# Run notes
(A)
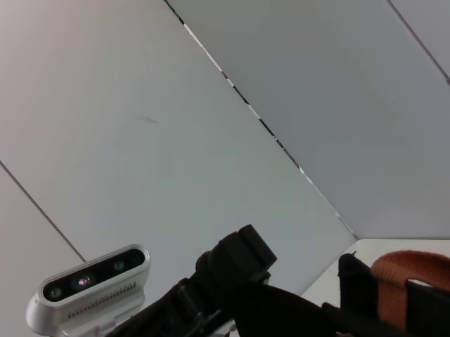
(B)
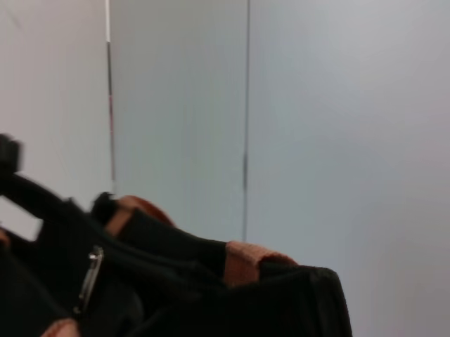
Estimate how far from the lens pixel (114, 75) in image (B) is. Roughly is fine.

34 in

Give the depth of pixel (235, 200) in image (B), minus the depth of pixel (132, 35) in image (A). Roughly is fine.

-7 in

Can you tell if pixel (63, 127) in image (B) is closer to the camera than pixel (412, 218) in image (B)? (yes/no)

no

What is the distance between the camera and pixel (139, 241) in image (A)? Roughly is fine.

29 in

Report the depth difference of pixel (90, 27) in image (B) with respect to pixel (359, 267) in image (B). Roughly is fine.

14 in

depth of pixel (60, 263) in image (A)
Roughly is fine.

28 in

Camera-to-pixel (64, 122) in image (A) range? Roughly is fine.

29 in

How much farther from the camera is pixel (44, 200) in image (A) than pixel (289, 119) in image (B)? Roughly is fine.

8 in

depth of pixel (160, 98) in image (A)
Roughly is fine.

31 in

